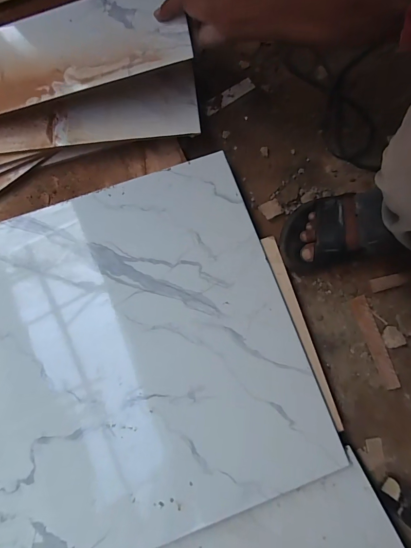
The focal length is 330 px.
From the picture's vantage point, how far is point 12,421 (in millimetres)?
494

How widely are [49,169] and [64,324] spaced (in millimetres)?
275

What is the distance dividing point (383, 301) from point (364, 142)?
0.279 metres

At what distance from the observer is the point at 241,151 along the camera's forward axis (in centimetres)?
58.6

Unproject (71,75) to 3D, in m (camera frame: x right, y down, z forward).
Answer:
(-0.205, -0.309, 0.467)

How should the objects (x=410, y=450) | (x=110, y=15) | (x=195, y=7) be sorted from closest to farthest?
(x=195, y=7) → (x=110, y=15) → (x=410, y=450)

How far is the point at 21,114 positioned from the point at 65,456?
0.515 metres

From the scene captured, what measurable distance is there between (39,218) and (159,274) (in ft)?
0.715

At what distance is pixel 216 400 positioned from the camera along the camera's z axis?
49.1cm

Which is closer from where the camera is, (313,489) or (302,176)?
(313,489)

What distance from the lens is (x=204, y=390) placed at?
1.618ft

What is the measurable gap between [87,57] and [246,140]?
0.297m

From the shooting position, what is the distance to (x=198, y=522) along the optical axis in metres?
0.480

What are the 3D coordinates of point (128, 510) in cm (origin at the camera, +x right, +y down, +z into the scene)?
(-10.0, 29.8, 47.6)

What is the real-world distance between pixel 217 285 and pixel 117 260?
0.159 m

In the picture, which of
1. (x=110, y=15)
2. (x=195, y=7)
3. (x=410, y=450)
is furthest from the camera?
(x=410, y=450)

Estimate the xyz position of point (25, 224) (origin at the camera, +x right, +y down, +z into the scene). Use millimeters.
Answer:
(-288, -86, 522)

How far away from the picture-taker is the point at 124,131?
0.512m

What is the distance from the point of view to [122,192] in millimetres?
528

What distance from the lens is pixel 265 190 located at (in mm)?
576

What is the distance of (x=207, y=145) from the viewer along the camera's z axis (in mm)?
587

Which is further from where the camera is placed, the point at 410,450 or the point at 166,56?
the point at 410,450

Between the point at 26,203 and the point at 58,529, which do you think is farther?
the point at 26,203
